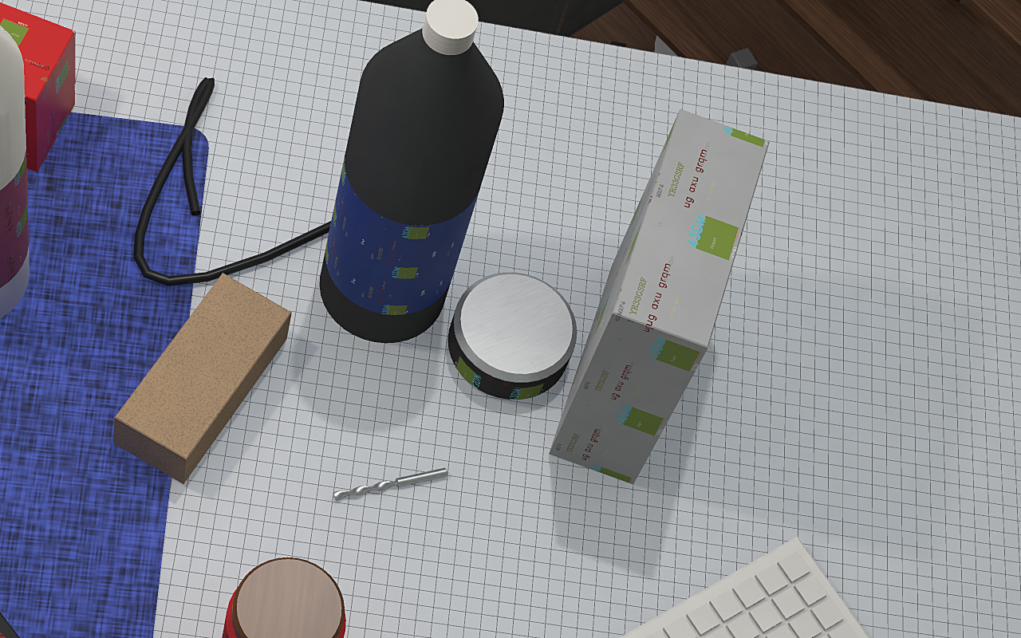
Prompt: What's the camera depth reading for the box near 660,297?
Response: approximately 1.29 metres

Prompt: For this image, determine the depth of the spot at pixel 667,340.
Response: approximately 1.29 metres

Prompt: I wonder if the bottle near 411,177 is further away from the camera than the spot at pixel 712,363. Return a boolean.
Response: false

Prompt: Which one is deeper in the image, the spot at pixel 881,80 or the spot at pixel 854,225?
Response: the spot at pixel 881,80

